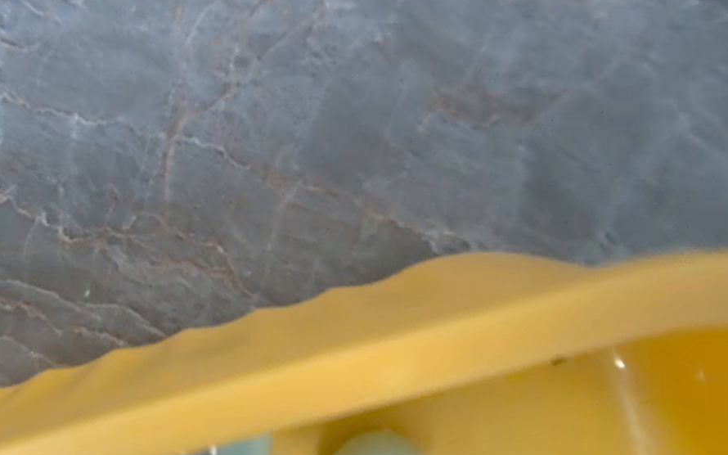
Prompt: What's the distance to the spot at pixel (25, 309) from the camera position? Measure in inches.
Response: 4.5 inches.

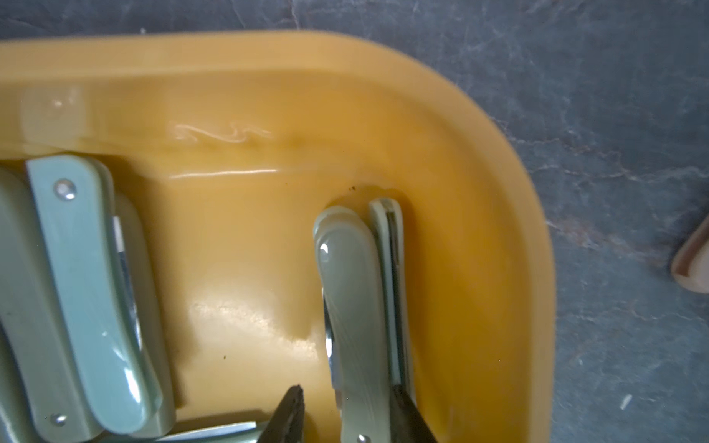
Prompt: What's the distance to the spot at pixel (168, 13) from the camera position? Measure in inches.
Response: 3.8 inches.

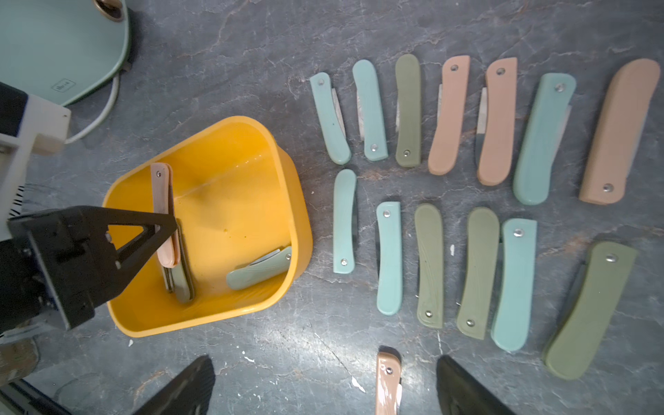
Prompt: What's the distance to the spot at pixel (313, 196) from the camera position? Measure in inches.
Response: 10.2 inches.

